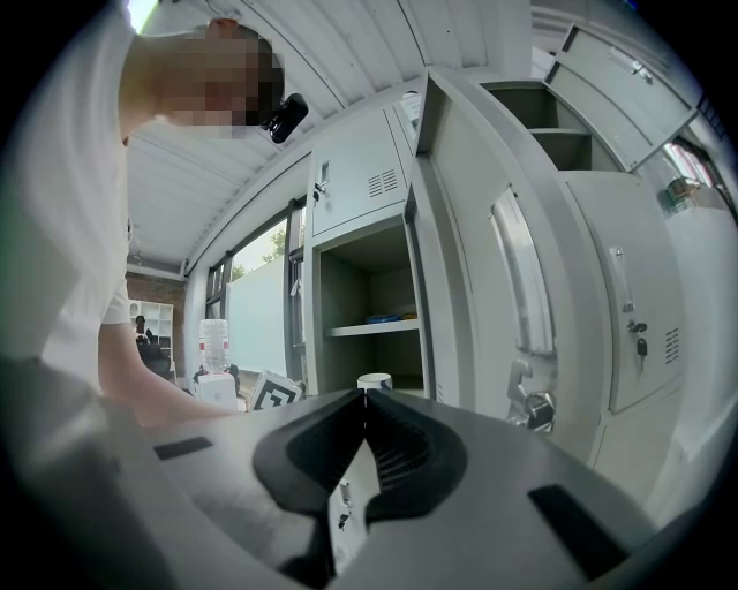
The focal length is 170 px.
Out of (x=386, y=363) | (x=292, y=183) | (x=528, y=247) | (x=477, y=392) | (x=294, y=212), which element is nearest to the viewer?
(x=528, y=247)

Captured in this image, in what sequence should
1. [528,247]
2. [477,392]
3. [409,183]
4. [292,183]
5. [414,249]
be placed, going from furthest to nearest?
1. [292,183]
2. [414,249]
3. [409,183]
4. [477,392]
5. [528,247]

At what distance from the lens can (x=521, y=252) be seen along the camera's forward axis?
7.2 cm

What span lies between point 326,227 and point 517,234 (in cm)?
41.2

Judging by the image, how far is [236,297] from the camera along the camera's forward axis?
6.681 ft

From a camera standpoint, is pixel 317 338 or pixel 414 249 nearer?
pixel 414 249

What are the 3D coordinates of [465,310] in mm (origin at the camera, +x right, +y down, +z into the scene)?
(89, 11, 149)

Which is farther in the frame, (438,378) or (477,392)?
(438,378)

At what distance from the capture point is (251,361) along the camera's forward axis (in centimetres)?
174.8

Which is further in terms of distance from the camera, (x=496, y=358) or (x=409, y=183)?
(x=409, y=183)

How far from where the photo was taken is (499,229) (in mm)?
88

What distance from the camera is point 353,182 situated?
394mm

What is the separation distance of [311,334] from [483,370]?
35.1 centimetres

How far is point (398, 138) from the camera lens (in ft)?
1.147

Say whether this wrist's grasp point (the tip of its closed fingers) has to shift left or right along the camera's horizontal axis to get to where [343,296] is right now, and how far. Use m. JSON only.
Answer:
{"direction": "left", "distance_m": 0.075}

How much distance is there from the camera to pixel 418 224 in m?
0.285

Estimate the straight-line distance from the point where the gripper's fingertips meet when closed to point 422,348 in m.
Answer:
0.197

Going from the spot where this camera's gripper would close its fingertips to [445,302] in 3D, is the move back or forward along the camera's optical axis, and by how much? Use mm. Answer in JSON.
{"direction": "forward", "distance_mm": 60}

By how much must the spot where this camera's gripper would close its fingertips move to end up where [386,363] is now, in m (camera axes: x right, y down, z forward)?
(0.081, 0.223, 0.608)

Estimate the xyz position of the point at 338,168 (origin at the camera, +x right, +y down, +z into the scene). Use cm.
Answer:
(-8.9, -37.4, 42.7)

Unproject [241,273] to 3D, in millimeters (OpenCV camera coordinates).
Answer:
(-1795, -357, 2112)

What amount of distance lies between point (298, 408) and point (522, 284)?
135mm

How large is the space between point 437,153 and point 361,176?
28.4cm

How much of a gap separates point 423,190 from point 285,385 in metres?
0.325

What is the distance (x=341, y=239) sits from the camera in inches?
15.64

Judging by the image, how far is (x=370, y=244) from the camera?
0.447 m

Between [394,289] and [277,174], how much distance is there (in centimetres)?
169.6
